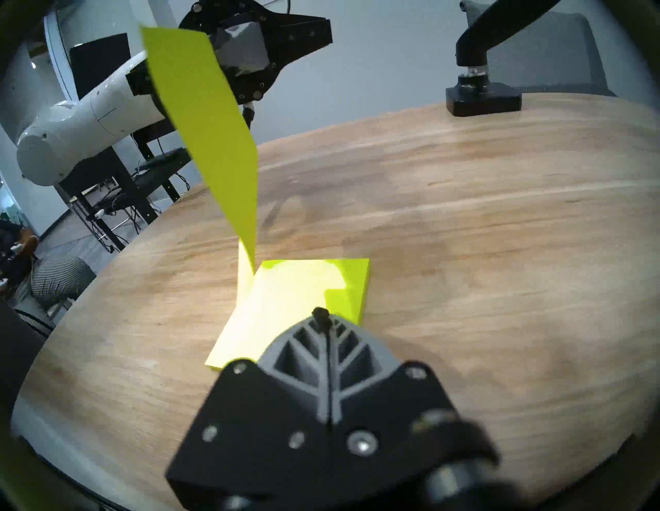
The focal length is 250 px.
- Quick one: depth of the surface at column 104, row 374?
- Roughly 139 mm from the viewpoint.
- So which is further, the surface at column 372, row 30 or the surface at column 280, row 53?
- Looks like the surface at column 372, row 30.
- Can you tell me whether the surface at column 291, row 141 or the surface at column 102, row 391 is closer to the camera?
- The surface at column 102, row 391 is closer.
